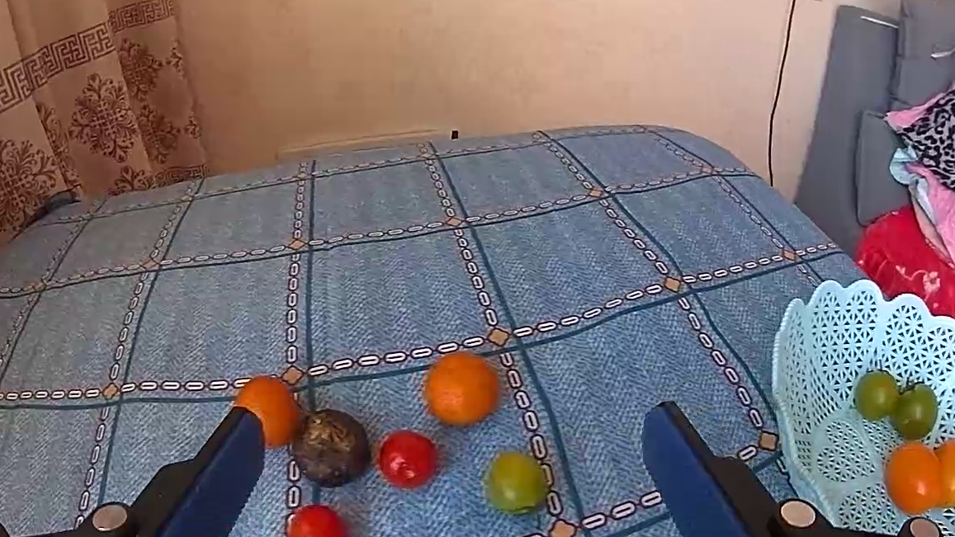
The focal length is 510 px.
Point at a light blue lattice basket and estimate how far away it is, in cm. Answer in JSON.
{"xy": [845, 333], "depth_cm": 24.5}
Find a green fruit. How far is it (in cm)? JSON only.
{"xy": [515, 482], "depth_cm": 21.1}
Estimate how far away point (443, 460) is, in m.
0.24
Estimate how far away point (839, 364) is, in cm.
24.2
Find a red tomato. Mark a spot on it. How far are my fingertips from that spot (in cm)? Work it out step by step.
Where the fingertips would meet: pixel (451, 400), depth ≈ 13.1 cm
Red tomato: pixel (405, 455), depth ≈ 22.5 cm
Forward = object depth - fingertip depth = 22.5 - 13.1 = 9.4 cm
Right of the fingertips ≈ -2.2 cm
Down from the fingertips ≈ 5.3 cm
Total distance = √(forward² + right² + down²) = √(9.4² + (-2.2)² + 5.3²) = 11.0 cm
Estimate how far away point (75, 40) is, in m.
0.53
